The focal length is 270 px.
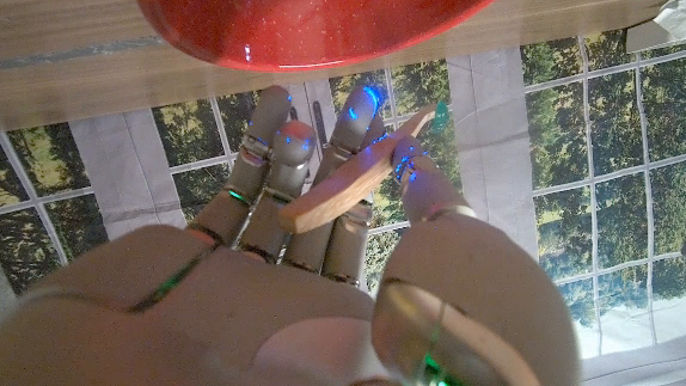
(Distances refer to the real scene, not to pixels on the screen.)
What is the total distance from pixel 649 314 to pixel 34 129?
4.428 feet

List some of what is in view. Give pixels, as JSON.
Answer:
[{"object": "wooden toothbrush", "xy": [359, 175]}]

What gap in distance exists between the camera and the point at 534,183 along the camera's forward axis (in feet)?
1.869

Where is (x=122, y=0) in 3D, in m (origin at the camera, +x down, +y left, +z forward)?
(-0.119, 0.148, 0.181)

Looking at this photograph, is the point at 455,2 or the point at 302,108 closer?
the point at 455,2

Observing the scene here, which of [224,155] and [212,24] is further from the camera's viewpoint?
[224,155]

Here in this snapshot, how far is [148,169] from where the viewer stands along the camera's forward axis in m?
0.510

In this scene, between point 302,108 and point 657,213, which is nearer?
point 302,108

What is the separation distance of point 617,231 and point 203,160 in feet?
2.920

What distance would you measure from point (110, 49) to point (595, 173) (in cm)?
82.4

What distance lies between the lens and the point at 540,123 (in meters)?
0.555

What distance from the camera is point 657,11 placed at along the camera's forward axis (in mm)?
463

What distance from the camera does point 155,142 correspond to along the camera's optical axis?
0.504 metres

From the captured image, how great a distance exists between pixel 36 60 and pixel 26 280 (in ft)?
1.807

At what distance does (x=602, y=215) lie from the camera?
1.938 feet

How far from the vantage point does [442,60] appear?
0.523 metres

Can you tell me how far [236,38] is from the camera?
158 millimetres

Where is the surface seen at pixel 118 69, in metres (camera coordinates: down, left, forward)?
(-0.123, 0.243, 0.290)
